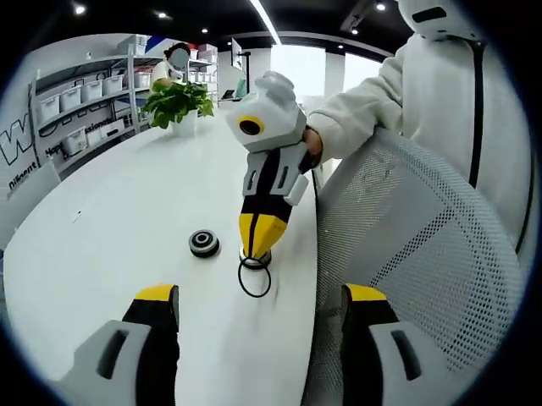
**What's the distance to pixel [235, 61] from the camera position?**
150.8 centimeters

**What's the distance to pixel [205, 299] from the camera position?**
18.9 centimeters

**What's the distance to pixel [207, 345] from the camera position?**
14.2 centimeters

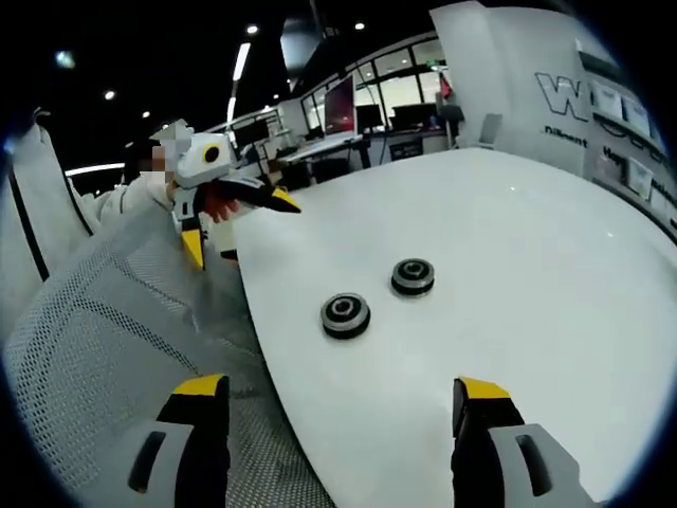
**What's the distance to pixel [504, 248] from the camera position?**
23.1 centimeters

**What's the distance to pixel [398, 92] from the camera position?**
282.1 centimeters

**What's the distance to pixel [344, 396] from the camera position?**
14.7 centimeters

